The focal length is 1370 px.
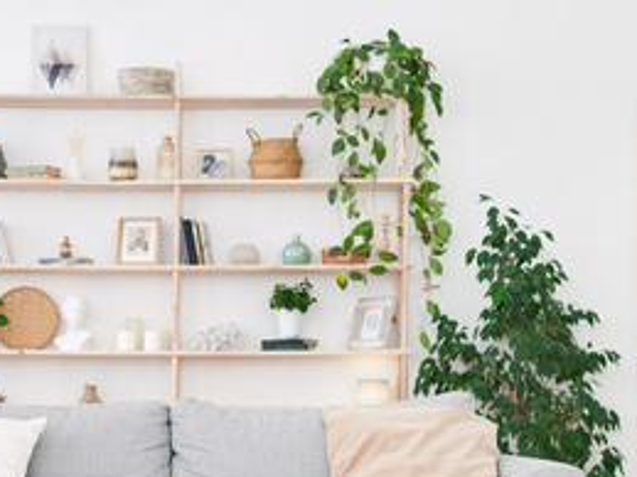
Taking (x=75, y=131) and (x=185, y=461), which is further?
(x=75, y=131)

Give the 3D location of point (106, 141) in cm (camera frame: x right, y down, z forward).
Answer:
(-97, -45, 627)

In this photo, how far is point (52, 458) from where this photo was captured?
4.05 m

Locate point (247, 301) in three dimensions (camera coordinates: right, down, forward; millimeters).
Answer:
(-327, 287, 6249)

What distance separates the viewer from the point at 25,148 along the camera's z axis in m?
6.23

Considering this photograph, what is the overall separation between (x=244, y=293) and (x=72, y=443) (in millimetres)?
2242

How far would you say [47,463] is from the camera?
4.04 meters

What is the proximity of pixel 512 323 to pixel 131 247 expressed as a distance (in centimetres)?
173

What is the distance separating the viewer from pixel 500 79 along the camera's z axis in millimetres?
6463

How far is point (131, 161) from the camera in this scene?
609cm

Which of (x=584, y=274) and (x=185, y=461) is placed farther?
(x=584, y=274)

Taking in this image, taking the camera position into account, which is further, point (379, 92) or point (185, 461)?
point (379, 92)

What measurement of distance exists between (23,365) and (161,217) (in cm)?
92

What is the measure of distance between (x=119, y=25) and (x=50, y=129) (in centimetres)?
57

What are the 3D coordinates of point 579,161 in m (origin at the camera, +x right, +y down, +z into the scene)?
(1.19, -0.35, 6.48)

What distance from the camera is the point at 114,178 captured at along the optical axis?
19.9 ft

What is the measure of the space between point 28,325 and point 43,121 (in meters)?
0.94

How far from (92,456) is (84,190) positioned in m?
2.35

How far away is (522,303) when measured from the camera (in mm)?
6052

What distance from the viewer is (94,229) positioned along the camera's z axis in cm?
624

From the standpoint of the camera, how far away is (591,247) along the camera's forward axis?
6.45 metres
